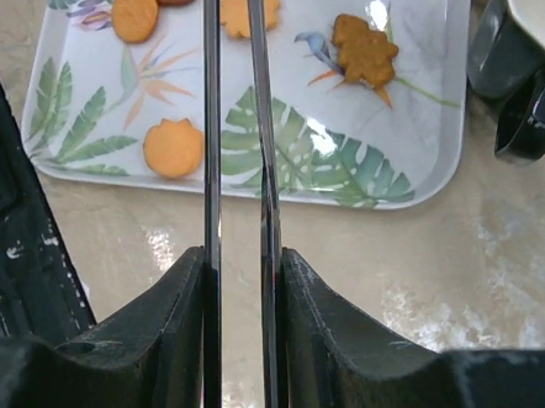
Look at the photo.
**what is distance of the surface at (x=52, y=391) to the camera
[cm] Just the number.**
3.9

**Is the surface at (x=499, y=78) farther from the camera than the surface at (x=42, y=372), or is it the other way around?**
surface at (x=499, y=78)

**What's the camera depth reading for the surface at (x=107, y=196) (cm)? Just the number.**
34.5

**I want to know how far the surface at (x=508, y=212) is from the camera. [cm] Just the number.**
30.6

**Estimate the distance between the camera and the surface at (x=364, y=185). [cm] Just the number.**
31.8

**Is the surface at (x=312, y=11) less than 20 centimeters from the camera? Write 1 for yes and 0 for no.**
0

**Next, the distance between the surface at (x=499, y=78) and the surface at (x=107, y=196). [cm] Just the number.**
26.1

